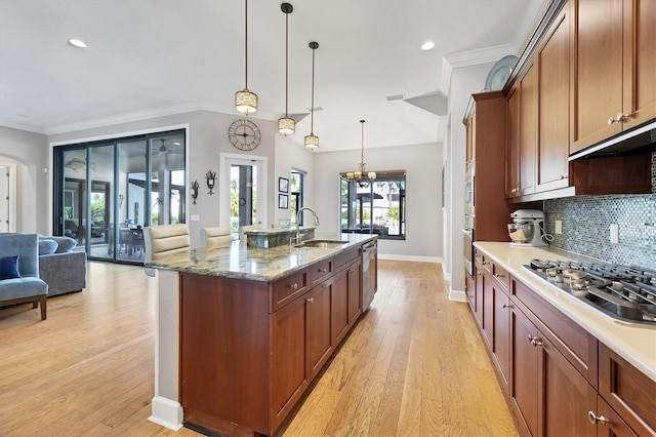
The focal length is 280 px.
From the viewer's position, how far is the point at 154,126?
5781 mm

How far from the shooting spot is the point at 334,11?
9.72 ft

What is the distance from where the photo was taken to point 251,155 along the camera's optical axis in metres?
5.75

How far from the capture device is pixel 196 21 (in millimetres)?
3146

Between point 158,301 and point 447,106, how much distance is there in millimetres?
5129

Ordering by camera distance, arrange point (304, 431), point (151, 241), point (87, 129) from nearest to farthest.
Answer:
point (304, 431) < point (151, 241) < point (87, 129)

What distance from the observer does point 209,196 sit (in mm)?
5453

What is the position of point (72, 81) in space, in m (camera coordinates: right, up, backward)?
(-4.09, 2.19, -4.55)

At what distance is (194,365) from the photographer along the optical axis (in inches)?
60.3

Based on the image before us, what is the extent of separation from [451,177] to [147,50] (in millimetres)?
4416

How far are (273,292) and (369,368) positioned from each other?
1259 mm

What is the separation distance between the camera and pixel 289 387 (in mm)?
1564

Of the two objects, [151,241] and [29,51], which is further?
[29,51]

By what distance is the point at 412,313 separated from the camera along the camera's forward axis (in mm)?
3357

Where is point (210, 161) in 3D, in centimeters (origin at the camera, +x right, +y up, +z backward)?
(-224, 109, -543)

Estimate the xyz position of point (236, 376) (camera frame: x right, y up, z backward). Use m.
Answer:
(-0.47, -0.80, -1.44)

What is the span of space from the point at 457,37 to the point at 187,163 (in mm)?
4825

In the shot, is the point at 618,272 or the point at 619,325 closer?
the point at 619,325

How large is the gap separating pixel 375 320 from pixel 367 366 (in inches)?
38.0

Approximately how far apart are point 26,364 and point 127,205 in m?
4.83

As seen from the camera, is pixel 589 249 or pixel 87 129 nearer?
pixel 589 249

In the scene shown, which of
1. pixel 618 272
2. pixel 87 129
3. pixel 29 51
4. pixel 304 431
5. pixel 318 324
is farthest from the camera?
pixel 87 129

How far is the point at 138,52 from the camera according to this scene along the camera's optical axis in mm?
3760
